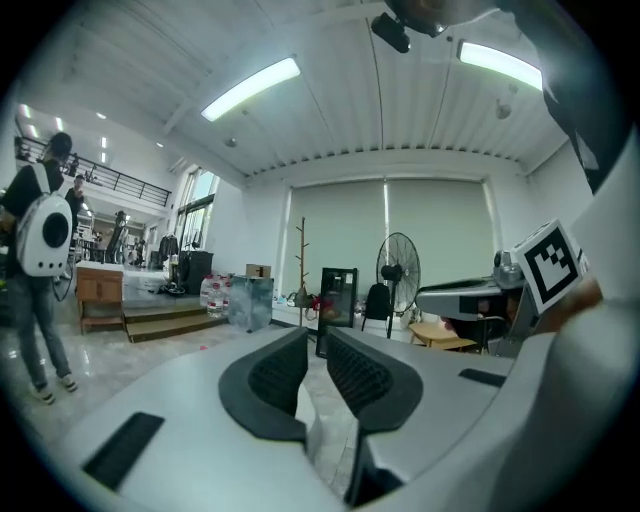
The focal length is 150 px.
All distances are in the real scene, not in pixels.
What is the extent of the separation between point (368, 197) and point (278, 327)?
2.655 metres

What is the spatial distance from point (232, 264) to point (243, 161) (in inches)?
84.94

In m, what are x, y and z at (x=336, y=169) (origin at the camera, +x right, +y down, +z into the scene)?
(0.293, -1.371, 2.327)

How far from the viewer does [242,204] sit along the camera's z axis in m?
3.176

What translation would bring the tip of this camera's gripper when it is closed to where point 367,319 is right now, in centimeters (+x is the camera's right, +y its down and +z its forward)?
(67.2, 89.6, 185.1)

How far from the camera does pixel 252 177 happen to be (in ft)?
10.029

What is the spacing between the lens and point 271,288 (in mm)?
2480

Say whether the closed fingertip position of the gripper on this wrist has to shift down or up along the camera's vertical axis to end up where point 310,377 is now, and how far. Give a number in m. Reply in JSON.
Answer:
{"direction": "down", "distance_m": 1.154}

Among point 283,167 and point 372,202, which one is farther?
point 283,167

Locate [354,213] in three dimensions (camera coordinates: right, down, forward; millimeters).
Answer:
(581, -627, 2393)

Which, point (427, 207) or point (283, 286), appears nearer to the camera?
point (427, 207)

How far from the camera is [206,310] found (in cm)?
213.3

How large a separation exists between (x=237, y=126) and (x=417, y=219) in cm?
301.8

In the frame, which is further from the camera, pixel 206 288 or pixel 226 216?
pixel 226 216

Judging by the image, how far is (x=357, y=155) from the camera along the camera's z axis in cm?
222.0

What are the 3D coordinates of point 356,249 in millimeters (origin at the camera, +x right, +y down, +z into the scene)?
(584, -36, 2310)

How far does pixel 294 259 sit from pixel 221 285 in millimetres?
1349

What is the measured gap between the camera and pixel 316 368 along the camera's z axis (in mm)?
1367

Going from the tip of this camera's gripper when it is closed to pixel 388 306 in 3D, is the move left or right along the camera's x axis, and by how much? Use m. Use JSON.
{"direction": "right", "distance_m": 0.946}

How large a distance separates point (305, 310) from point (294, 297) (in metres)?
0.298

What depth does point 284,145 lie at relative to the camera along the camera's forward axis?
7.069 ft

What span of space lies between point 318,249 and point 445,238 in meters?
1.996

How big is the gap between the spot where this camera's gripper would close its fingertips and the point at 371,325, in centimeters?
218.2

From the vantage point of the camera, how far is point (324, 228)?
8.385 ft

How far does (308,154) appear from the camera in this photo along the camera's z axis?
236.6 centimetres

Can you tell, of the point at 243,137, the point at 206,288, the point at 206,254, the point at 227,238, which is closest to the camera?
the point at 243,137

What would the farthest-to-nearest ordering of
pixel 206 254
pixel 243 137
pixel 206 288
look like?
pixel 206 254
pixel 206 288
pixel 243 137
